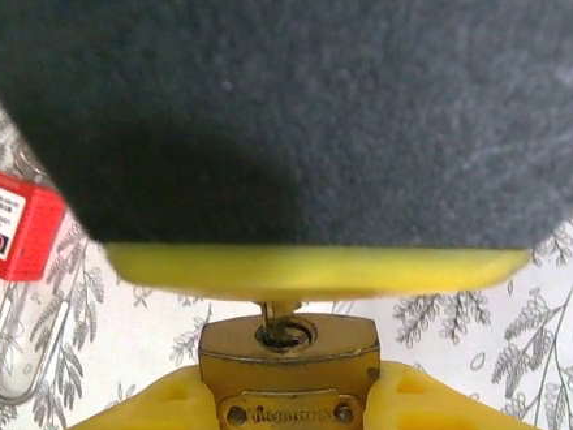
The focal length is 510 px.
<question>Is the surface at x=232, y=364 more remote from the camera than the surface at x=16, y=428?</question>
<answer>nope</answer>
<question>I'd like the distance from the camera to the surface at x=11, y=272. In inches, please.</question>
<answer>9.0in</answer>
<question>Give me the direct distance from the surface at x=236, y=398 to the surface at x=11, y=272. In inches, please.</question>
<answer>7.4in</answer>
